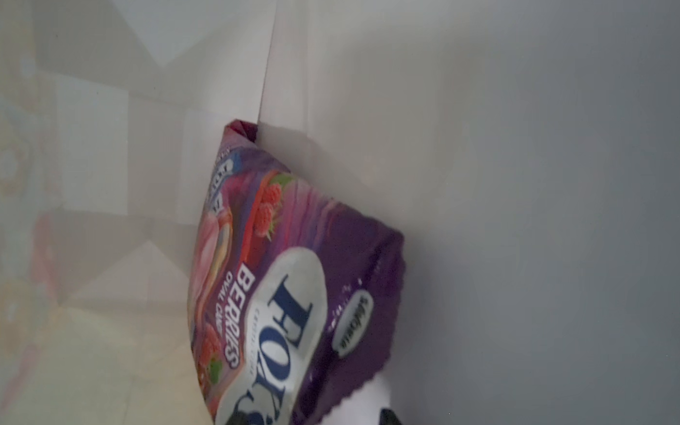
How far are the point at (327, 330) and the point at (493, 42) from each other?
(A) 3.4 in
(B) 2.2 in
A
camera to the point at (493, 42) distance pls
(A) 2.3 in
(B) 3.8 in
B
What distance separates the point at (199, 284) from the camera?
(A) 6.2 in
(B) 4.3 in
A
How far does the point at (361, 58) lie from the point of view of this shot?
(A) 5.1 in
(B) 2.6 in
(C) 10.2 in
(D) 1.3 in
A
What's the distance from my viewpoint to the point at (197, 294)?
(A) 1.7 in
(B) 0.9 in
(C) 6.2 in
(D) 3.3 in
C
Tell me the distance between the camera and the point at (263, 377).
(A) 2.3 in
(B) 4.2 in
B
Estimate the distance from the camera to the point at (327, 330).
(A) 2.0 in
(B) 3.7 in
B
